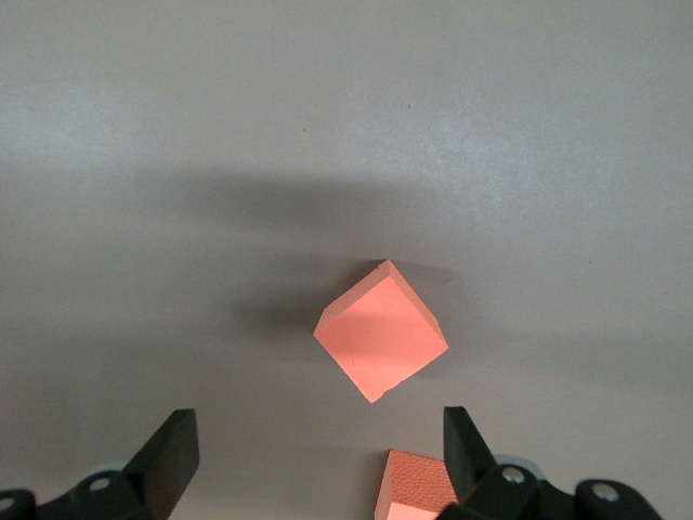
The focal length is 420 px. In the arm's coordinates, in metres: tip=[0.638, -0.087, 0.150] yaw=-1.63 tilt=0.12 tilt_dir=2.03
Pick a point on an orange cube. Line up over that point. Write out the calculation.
Orange cube: pixel (379, 330)
Spot straight below the gripper: (345, 331)
Error right in the image: about 0.021 m
Error up in the image: about 0.001 m
Image right, in the arm's axes = (cos(yaw), sin(yaw)) = (cos(-1.63), sin(-1.63)) = (-0.059, -0.998)
Image up, in the arm's axes = (-sin(yaw), cos(yaw)) = (0.998, -0.059)
Move = error right * image right + error up * image up = 0.021 * (-0.059, -0.998) + 0.001 * (0.998, -0.059) = (0.000, -0.021) m
New position = tip + move = (0.638, -0.087) + (0.000, -0.021) = (0.638, -0.108) m
Distance to move = sqrt(0.000^2 + (-0.021)^2) = 0.021 m
Lined up before the move (within 0.02 m)? 0.021 >= 0.02, so no
